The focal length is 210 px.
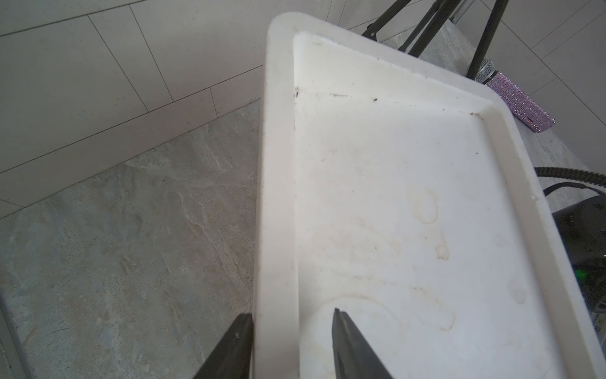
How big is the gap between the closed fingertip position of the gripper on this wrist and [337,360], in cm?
2.3

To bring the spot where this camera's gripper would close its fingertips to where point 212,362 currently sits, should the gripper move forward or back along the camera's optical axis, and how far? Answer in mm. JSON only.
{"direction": "back", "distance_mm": 31}

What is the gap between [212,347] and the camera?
291mm

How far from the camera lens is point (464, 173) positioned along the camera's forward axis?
0.149m

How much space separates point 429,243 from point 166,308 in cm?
33.1

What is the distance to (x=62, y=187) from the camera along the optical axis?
310 millimetres

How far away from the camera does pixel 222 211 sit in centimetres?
34.8

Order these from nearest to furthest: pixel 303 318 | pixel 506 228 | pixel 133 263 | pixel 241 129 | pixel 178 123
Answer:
pixel 303 318, pixel 506 228, pixel 133 263, pixel 178 123, pixel 241 129

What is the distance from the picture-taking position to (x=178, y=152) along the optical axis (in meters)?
0.363

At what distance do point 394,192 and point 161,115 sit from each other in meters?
0.349

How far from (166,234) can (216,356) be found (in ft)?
1.007

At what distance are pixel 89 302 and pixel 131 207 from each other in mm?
127

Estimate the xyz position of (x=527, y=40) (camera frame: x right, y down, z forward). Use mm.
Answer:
(630, -401, 573)

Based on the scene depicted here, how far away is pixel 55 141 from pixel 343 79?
350 millimetres

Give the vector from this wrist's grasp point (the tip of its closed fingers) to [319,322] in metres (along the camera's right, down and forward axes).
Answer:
(0.012, 0.004, 0.005)

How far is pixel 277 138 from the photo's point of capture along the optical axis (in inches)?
3.69

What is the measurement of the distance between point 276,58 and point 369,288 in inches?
4.70

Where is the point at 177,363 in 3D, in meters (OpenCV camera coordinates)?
(-0.154, 0.203, 0.279)

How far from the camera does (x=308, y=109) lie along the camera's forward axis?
13.4 centimetres

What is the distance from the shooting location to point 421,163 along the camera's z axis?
143 millimetres

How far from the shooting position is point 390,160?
0.137 m

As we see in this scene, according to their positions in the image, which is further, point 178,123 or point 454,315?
point 178,123

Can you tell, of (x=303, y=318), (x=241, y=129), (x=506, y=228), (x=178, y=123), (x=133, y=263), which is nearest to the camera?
(x=303, y=318)

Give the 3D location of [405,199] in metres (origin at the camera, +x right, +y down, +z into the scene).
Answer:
(0.068, 0.000, 0.130)

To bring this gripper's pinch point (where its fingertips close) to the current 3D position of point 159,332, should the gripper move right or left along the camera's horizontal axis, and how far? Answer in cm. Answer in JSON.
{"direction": "left", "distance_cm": 18.2}

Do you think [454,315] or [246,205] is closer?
[454,315]

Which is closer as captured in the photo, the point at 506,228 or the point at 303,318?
the point at 303,318
